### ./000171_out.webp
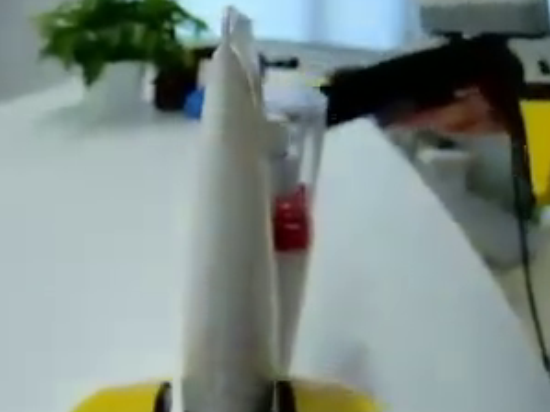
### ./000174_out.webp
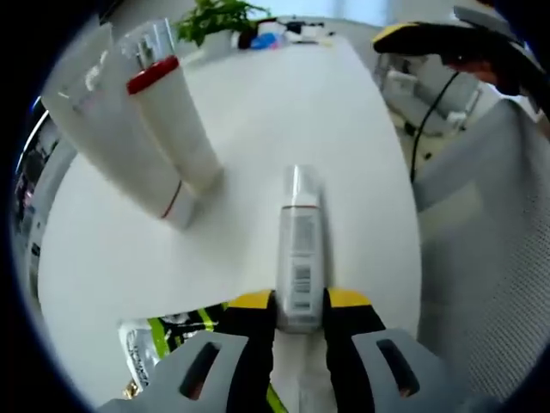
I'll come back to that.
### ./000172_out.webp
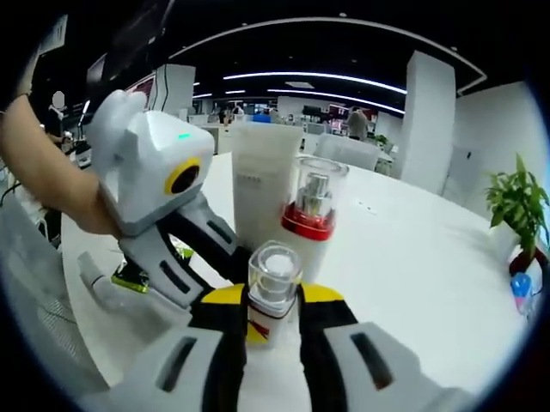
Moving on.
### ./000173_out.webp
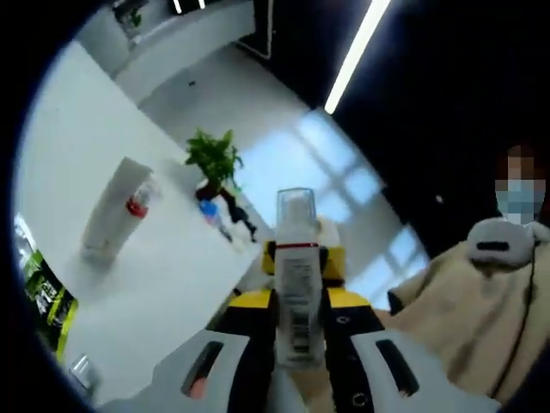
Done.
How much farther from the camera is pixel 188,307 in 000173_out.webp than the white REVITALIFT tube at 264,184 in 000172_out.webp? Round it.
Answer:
18 cm
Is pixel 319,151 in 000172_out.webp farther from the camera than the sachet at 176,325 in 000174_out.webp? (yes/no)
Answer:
yes
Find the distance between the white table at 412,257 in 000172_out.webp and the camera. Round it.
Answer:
27 cm
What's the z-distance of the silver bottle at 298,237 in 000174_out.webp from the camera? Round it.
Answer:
11 cm
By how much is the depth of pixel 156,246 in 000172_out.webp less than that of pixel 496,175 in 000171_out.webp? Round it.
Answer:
133 cm
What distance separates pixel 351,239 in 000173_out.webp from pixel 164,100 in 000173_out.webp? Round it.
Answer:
370 cm
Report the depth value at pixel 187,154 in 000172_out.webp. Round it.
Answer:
9 cm
